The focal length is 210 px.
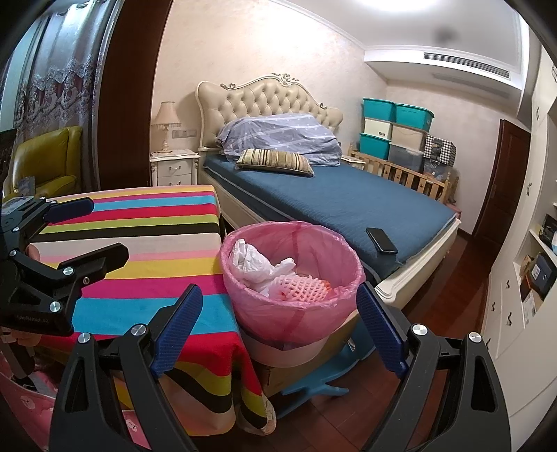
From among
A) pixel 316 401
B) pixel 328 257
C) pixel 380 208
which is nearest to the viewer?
pixel 328 257

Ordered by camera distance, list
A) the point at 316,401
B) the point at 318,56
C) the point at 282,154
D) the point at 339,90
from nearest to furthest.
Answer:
the point at 316,401 → the point at 282,154 → the point at 318,56 → the point at 339,90

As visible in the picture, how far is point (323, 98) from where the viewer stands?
258.1cm

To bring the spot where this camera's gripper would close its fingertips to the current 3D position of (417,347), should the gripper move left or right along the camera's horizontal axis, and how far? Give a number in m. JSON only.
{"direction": "right", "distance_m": 0.053}

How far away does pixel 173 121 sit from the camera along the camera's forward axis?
1583 mm

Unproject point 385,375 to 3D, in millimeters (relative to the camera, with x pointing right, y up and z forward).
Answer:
(513, -715, 779)

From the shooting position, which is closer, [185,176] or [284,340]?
[284,340]

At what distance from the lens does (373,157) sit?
303.5cm

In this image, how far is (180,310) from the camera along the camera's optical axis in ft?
0.294

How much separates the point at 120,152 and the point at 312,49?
2.767 m

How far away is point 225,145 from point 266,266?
1642 mm

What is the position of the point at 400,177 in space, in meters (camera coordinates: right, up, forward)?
(1.756, 0.766, 2.726)

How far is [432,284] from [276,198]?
5.225 ft

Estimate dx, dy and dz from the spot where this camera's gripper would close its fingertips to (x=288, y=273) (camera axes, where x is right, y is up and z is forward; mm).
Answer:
(12, -43, 256)

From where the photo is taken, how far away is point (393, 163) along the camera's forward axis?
2809 mm

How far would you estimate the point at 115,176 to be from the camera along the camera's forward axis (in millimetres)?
759

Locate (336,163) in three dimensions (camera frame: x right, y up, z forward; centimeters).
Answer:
(62.3, 73.3, 225.5)

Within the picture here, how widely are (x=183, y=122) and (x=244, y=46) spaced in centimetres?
112.3

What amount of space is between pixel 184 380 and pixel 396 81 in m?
4.856

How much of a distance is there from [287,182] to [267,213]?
263 mm

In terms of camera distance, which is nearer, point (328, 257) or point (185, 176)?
point (328, 257)

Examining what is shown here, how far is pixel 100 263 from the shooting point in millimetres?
97

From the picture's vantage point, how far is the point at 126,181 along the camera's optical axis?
0.800 meters

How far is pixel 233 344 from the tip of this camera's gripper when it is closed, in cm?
14.5

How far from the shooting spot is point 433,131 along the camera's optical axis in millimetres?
2768

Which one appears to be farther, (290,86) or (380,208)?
(290,86)

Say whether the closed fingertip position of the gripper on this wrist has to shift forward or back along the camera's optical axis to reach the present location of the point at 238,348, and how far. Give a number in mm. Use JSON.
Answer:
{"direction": "forward", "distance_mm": 96}
